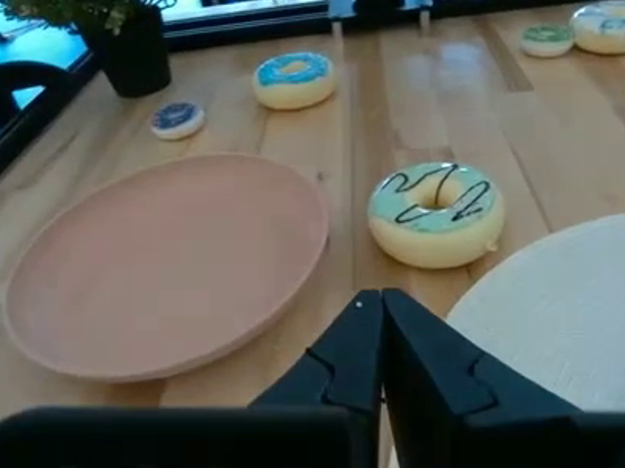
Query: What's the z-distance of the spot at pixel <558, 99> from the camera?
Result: 43.3 cm
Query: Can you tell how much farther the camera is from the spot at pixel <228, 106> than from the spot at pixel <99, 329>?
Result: 23.6 cm
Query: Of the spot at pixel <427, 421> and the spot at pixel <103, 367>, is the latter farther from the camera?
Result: yes
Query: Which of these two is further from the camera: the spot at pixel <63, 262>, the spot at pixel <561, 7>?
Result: the spot at pixel <561, 7>
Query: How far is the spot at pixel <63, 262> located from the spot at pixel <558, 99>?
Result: 41.4 cm
